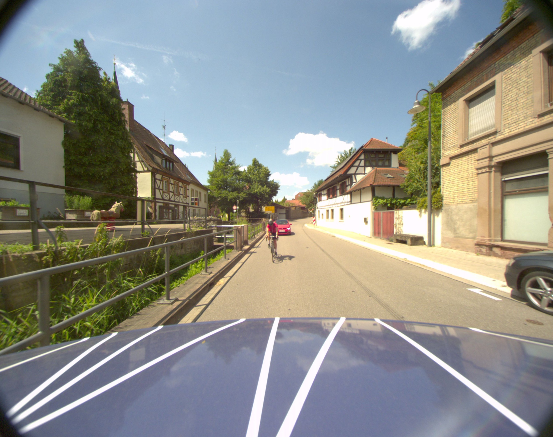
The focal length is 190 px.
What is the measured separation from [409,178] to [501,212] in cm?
573

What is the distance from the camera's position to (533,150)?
18.0 feet

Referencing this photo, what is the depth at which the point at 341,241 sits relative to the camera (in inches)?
537

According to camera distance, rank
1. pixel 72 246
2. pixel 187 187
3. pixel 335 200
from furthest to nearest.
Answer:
pixel 187 187 → pixel 335 200 → pixel 72 246

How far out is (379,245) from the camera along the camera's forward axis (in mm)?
10792

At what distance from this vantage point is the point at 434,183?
33.5ft

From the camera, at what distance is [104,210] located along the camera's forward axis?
1391 centimetres

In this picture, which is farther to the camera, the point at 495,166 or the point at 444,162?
the point at 444,162

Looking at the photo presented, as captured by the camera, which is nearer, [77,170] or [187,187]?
[77,170]

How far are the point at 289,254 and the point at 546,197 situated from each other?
8117 millimetres

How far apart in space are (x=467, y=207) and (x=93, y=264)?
36.7 ft

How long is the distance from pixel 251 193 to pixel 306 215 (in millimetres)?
32263

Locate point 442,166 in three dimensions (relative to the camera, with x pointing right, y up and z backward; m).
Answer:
(7.16, 2.35, -8.43)

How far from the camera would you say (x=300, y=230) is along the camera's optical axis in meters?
23.1

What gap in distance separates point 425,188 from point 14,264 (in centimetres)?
1391

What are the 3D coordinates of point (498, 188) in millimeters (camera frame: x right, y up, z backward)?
(7467, 1084, -6561)

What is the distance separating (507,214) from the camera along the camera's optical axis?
646 cm

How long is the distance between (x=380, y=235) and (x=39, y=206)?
68.7ft

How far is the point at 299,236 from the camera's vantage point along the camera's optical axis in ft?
55.3

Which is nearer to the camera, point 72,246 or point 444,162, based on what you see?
point 72,246

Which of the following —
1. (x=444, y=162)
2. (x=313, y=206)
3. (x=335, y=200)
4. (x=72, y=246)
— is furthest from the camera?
(x=313, y=206)

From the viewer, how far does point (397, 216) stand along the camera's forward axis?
11454 millimetres

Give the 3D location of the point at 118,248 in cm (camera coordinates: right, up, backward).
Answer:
(-331, -59, -404)
